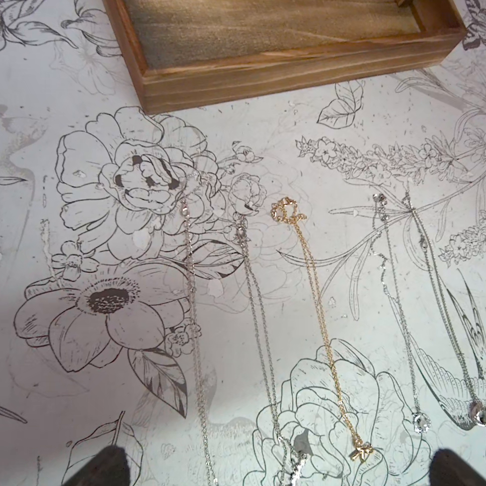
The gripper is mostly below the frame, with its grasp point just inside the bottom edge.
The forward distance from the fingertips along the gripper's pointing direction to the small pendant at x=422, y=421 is 4.7 inches.
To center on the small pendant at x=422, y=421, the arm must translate right.
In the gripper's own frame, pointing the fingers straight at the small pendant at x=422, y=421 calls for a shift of 4.3 inches right and 4.8 inches down.
